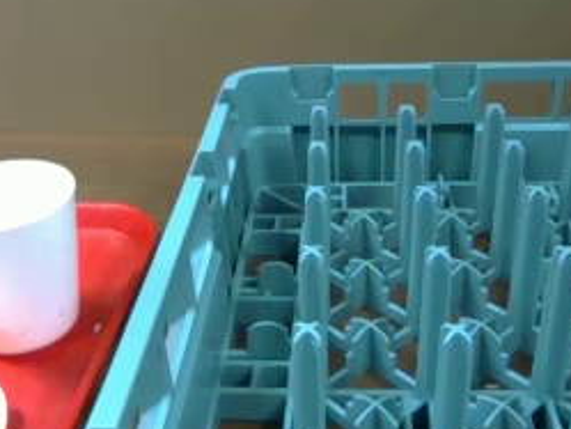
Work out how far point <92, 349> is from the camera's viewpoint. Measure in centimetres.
39.4 centimetres
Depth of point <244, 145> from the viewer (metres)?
0.463 metres
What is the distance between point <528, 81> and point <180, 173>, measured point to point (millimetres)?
271 millimetres
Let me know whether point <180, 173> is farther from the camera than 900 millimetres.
nope
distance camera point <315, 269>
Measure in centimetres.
36.4 centimetres
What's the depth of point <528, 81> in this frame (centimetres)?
47.2 centimetres
